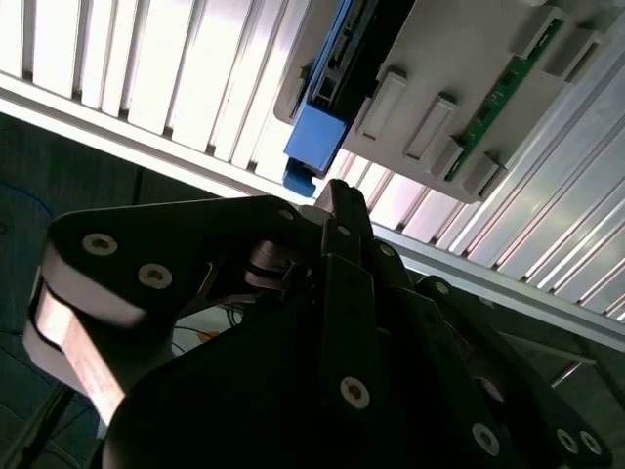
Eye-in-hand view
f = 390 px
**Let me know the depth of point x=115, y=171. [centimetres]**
In this image, the depth of point x=115, y=171 is roughly 124.8 centimetres.

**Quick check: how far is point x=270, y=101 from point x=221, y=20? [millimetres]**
A string stretched from point x=270, y=101 to point x=221, y=20 would measure 70 millimetres.

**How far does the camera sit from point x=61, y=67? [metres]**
The estimated depth of point x=61, y=67 from the camera is 0.316 metres.

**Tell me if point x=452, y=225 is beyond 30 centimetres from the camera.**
yes

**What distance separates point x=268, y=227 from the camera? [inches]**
The distance from the camera to point x=268, y=227 is 4.2 inches.

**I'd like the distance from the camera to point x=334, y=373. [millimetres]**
In this image, the depth of point x=334, y=373 is roughly 67 millimetres.

